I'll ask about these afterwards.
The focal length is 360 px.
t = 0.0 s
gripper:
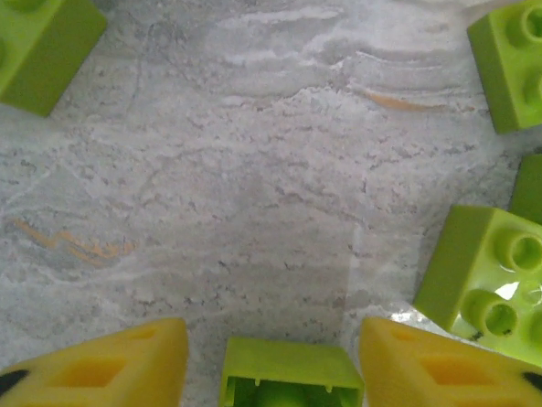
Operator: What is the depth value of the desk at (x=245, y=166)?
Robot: 99 millimetres
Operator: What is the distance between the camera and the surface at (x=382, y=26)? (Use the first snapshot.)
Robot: 99 millimetres
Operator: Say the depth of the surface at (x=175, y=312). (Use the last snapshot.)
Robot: 99 millimetres
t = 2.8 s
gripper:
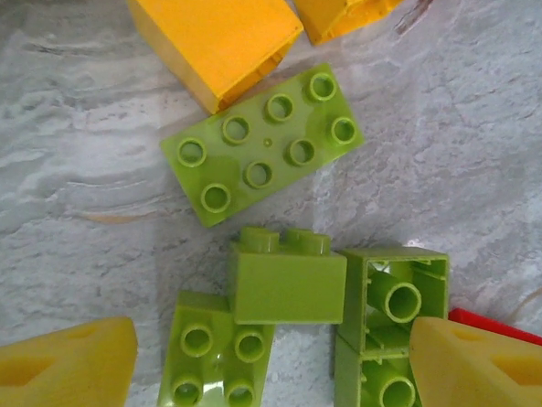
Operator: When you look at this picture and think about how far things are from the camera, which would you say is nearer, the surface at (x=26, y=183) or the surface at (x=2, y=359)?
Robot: The surface at (x=2, y=359)
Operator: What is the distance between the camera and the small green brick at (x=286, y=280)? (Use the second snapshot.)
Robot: 100 millimetres
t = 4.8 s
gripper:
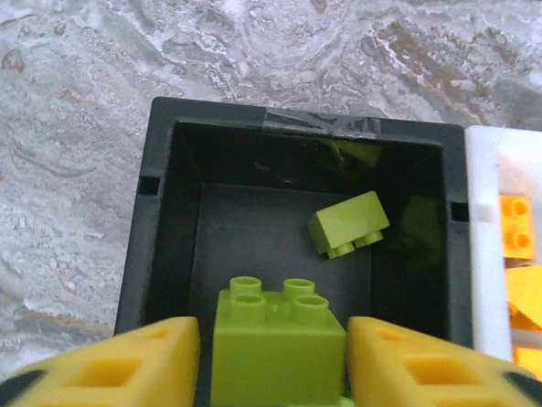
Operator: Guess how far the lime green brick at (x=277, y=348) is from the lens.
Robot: 85 millimetres
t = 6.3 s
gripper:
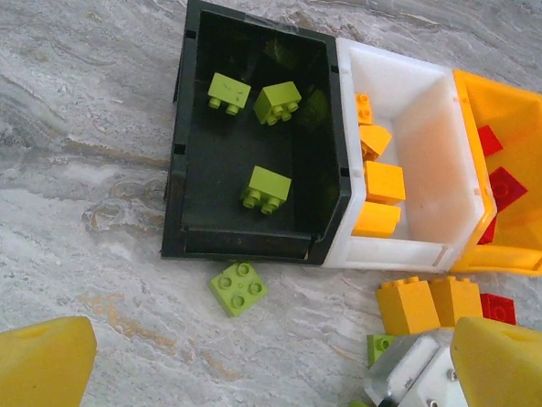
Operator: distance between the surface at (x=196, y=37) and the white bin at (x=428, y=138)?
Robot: 227 millimetres
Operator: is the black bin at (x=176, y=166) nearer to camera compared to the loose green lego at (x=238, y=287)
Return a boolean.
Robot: True
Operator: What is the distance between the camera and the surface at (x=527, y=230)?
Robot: 361 millimetres
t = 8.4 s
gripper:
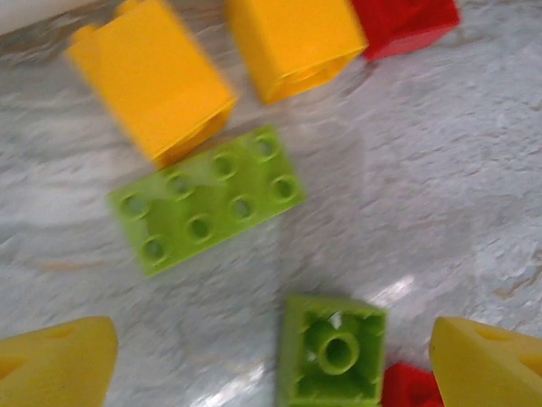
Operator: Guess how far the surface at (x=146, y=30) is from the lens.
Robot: 102 millimetres
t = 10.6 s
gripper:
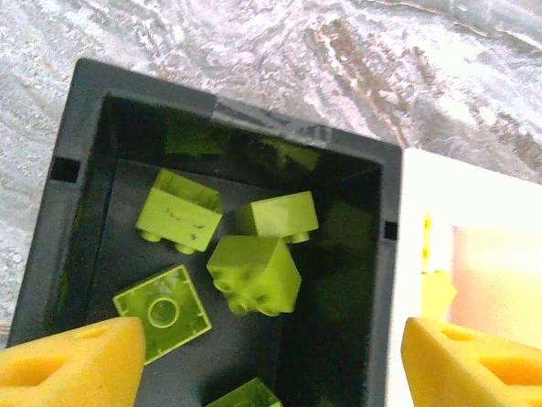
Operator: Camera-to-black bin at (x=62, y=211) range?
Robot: 98 millimetres
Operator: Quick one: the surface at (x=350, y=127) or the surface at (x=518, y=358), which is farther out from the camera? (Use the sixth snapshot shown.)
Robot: The surface at (x=350, y=127)
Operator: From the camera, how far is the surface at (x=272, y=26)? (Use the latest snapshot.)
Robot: 220 millimetres
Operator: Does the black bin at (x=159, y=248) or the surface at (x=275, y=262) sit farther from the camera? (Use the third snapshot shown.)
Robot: The surface at (x=275, y=262)
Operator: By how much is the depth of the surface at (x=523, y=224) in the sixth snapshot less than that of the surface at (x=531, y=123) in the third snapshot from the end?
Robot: 165 millimetres
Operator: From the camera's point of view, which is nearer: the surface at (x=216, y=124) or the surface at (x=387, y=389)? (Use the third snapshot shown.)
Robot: The surface at (x=387, y=389)
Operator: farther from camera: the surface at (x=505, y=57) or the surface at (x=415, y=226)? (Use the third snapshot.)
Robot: The surface at (x=505, y=57)
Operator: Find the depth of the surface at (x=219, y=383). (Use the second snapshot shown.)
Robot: 108 millimetres
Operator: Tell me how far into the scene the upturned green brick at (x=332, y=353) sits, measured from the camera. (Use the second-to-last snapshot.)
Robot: 126 millimetres
